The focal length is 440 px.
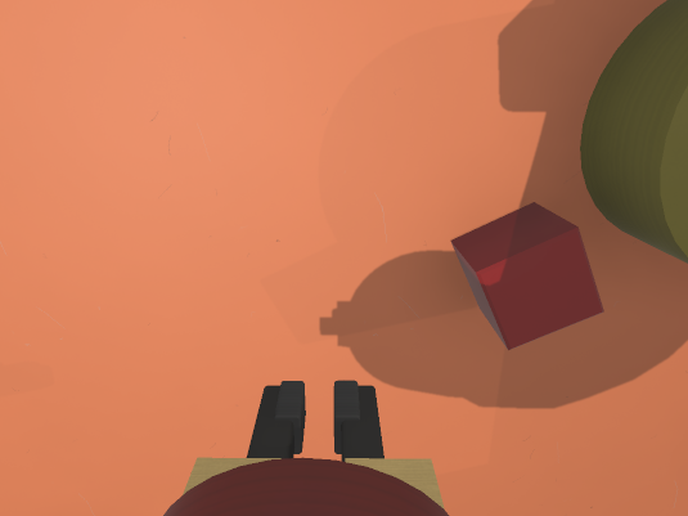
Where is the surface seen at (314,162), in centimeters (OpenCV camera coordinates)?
(-1.3, -4.0, 18.7)

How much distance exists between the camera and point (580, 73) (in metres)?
0.179

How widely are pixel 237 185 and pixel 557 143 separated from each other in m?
0.137

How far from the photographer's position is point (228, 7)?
0.541 feet

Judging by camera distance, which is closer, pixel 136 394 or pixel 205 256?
pixel 205 256

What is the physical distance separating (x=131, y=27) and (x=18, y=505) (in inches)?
11.05

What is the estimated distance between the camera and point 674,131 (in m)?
0.141

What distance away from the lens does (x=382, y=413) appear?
0.779 ft

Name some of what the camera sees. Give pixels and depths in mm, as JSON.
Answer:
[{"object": "block", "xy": [529, 274], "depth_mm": 167}]

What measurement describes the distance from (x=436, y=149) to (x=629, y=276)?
0.368 feet

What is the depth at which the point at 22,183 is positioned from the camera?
0.185 metres

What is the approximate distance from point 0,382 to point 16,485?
7.6cm

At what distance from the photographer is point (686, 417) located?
0.803ft

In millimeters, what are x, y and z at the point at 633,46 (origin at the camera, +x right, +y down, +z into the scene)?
(105, -77, 167)

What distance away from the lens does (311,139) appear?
18.4 centimetres

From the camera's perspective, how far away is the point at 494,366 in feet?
0.749
